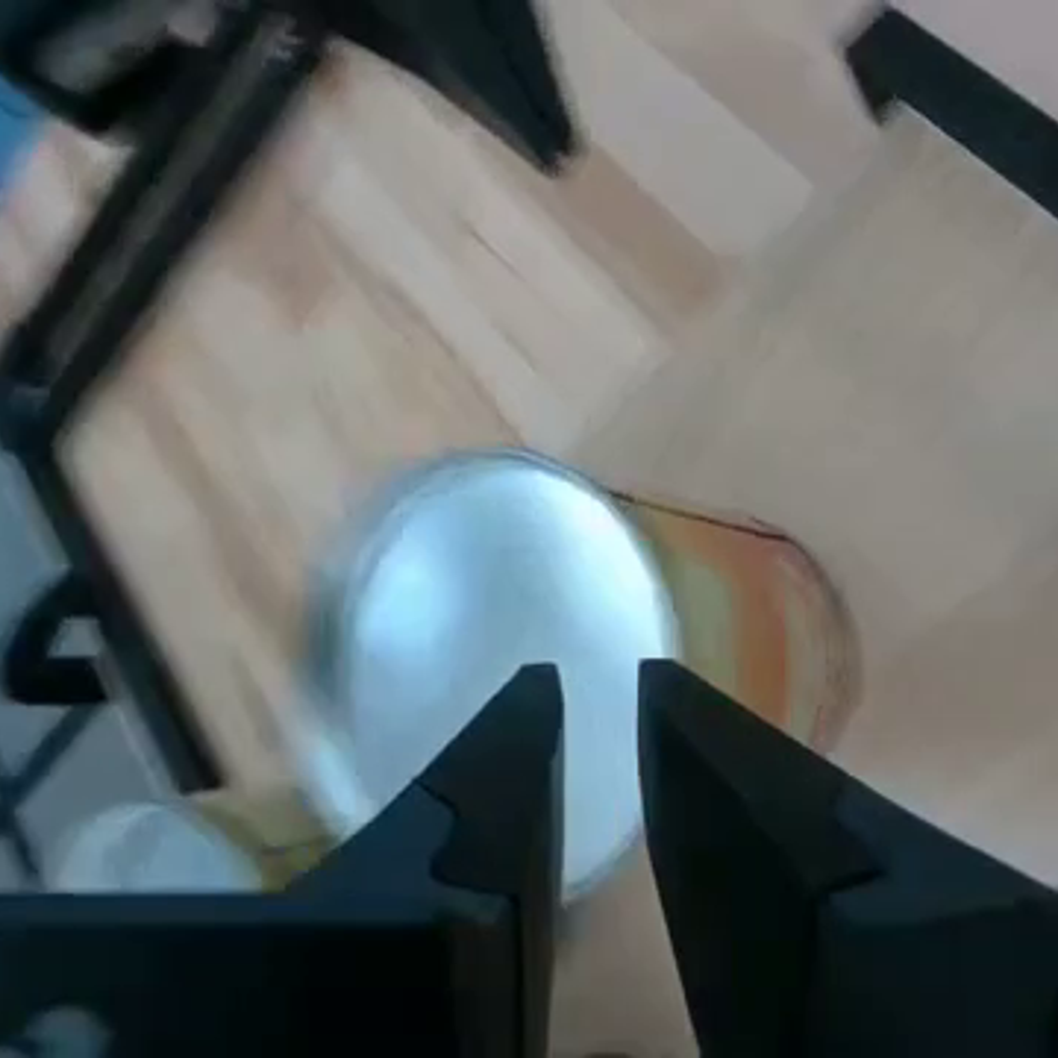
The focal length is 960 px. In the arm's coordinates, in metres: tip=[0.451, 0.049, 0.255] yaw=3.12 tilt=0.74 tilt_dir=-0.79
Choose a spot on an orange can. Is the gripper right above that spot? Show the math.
Orange can: at (527, 636)
Going straight down, the gripper lands at: (844, 687)
Error right in the picture ≈ -0.018 m
Error up in the picture ≈ 0.009 m
Picture right, in the arm's axes = (cos(yaw), sin(yaw)) = (cos(3.12), sin(3.12)) = (-1.000, 0.022)
Picture up, in the arm's axes = (-sin(yaw), cos(yaw)) = (-0.022, -1.000)
Move = error right * picture right + error up * picture up = -0.018 * (-1.000, 0.022) + 0.009 * (-0.022, -1.000) = (0.018, -0.009) m
Goal = tip + move = (0.451, 0.049) + (0.018, -0.009) = (0.469, 0.040) m
Distance to move = sqrt(0.018^2 + (-0.009)^2) = 0.02012 m
Lined up (within 0.02 m)? 0.02012 >= 0.02, so no
